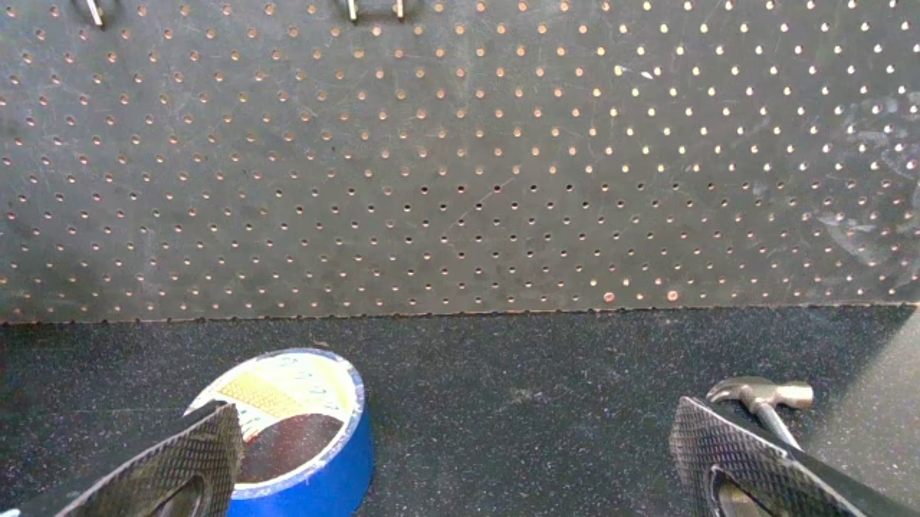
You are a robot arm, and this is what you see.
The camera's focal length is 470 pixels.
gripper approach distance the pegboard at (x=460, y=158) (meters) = 0.247
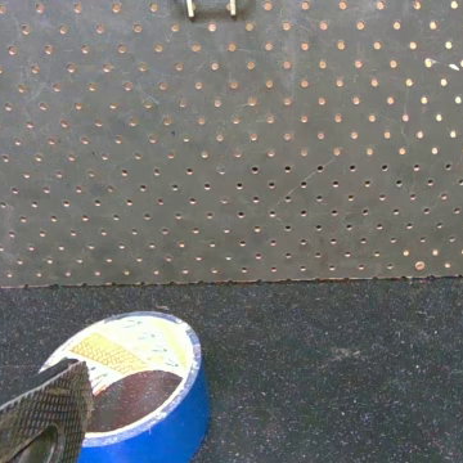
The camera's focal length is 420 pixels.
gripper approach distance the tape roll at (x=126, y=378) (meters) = 0.130
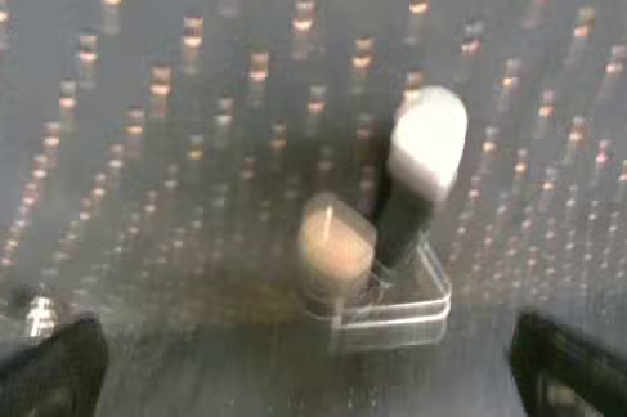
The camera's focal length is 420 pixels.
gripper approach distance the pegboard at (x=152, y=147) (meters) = 0.041
